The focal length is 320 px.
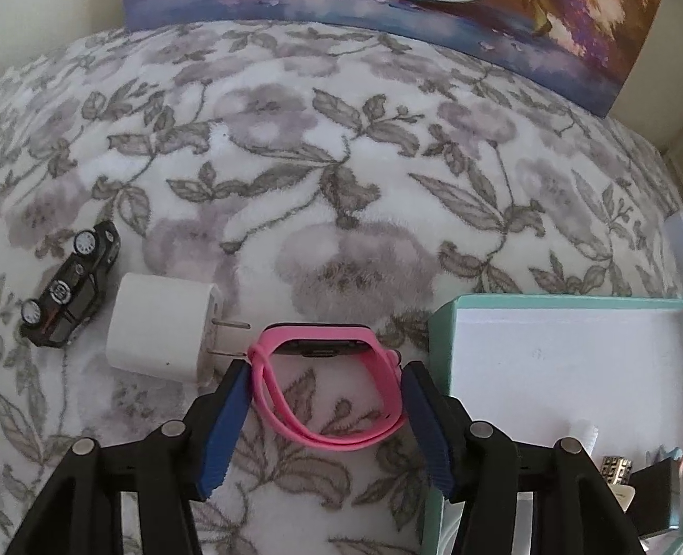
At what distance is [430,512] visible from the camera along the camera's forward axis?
10.2cm

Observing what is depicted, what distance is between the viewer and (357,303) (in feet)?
0.477

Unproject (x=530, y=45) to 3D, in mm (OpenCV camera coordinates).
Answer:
(198, -236, 225)

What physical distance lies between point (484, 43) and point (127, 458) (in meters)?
0.389

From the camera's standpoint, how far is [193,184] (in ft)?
0.521

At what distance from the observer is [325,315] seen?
0.465 feet

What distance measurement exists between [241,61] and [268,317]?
0.209 m

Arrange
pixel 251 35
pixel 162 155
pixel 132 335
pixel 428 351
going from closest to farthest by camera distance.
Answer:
pixel 132 335 → pixel 428 351 → pixel 162 155 → pixel 251 35

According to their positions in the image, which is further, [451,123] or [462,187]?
[451,123]

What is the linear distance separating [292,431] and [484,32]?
36.1 cm

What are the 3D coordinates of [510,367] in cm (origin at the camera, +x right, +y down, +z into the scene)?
(8.4, 4.4, 13.9)

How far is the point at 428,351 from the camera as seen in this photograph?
142 mm

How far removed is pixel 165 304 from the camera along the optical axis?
0.361ft

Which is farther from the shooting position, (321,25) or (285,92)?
(321,25)

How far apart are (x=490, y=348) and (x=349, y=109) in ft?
0.549

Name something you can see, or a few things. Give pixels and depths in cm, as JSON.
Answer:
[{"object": "pink watch", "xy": [325, 378], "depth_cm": 13.2}]

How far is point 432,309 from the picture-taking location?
0.488ft

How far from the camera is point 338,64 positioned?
214 mm
